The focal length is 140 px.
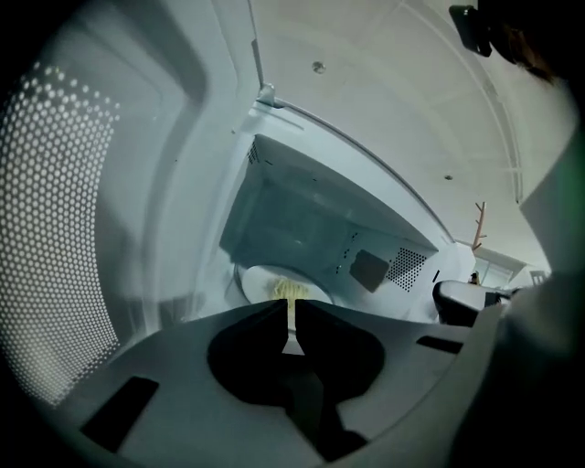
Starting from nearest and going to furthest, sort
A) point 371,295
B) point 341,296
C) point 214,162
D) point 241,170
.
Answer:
point 214,162
point 241,170
point 371,295
point 341,296

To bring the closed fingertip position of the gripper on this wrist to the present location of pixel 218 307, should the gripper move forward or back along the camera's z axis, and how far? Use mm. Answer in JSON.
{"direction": "forward", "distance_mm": 22}

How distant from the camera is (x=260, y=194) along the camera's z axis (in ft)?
1.06

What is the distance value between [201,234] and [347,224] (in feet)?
1.18

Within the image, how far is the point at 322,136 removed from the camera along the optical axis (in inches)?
3.82

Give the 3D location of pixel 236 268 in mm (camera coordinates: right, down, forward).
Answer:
(-92, 56, 218)

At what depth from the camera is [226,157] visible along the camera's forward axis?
0.08 meters

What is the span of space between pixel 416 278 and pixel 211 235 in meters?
0.28

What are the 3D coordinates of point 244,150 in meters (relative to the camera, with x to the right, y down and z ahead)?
(-0.035, -0.063, 0.091)

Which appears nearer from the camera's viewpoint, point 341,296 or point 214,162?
point 214,162

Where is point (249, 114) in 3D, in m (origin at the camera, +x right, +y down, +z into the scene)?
(-0.032, -0.091, 0.084)

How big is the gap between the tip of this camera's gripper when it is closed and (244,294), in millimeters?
99

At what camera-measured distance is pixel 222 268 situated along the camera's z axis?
199 mm

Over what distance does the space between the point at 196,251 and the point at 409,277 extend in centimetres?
28.6

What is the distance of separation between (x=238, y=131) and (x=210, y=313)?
0.531 feet

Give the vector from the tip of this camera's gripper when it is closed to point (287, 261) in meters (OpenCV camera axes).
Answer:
(-0.020, 0.021, 0.262)

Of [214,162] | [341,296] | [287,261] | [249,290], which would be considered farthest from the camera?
[287,261]

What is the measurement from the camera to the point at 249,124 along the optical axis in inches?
3.39

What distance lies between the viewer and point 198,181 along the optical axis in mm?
65

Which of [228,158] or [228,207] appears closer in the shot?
[228,158]

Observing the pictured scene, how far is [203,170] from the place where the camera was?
65mm

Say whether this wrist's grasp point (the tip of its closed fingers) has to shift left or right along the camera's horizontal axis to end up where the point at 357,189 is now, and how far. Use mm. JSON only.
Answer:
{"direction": "right", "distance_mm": 56}

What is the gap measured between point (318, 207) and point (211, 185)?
0.30m

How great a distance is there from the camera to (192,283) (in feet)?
0.30

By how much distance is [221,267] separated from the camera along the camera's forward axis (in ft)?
0.65

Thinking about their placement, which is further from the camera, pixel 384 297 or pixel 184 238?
pixel 384 297

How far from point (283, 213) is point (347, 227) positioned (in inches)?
7.20
